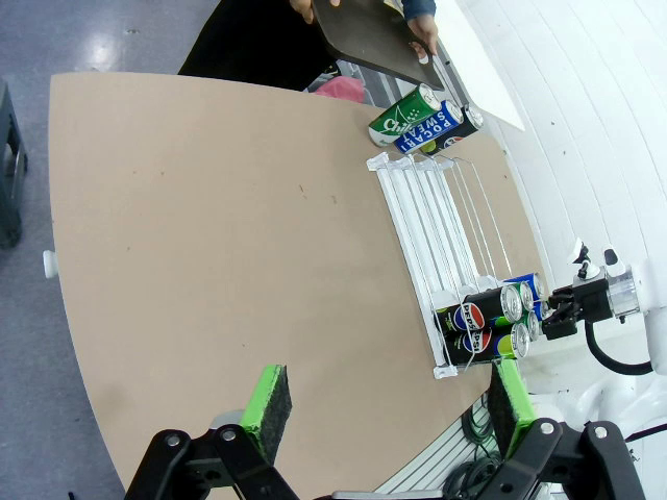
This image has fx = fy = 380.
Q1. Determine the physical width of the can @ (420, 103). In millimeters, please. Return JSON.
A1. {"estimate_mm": 45}

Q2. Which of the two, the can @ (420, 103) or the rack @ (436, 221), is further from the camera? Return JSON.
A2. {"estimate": "rack"}

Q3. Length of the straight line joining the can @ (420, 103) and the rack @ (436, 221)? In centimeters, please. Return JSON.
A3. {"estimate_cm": 23.2}

